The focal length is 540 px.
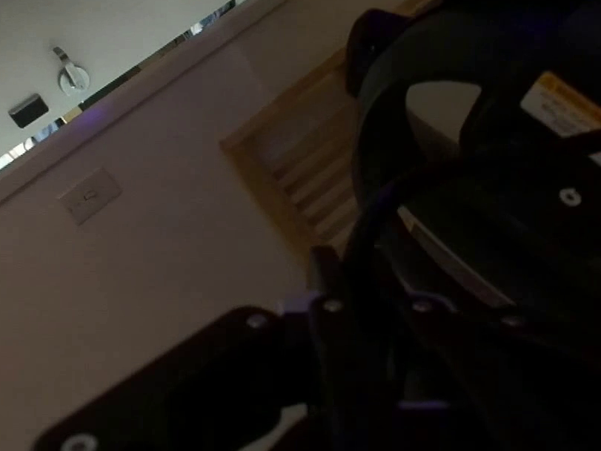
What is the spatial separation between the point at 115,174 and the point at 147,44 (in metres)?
0.68

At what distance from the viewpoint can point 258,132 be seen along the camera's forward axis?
47.21 inches

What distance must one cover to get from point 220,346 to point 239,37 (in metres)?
1.19

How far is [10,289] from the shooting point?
1.06 m

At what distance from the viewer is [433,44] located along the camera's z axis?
256 mm

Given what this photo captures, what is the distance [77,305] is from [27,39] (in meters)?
0.80

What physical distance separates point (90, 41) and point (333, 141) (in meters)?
0.81

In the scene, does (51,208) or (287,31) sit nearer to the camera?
(51,208)

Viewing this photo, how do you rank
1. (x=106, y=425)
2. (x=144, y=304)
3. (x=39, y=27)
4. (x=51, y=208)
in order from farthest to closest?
(x=39, y=27), (x=144, y=304), (x=51, y=208), (x=106, y=425)

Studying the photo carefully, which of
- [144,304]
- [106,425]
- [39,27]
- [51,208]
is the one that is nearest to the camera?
[106,425]

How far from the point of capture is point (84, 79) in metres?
1.57

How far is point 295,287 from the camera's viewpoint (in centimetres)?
130.9

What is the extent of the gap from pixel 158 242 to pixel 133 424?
3.671 ft

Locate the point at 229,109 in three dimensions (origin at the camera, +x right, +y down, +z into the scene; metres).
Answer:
(-0.161, -0.259, 1.210)

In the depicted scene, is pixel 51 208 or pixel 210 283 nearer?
pixel 51 208

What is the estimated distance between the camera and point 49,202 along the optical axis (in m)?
1.07

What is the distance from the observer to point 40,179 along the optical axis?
1065mm

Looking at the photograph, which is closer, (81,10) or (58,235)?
(58,235)

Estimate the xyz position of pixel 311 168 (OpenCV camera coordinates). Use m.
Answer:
(0.023, -0.132, 1.258)

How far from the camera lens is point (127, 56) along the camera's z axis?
161.5 cm

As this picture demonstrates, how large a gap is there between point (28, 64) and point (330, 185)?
92.6 centimetres

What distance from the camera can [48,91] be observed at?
5.049 ft

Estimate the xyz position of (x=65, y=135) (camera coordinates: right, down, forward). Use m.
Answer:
(-0.481, -0.185, 1.077)
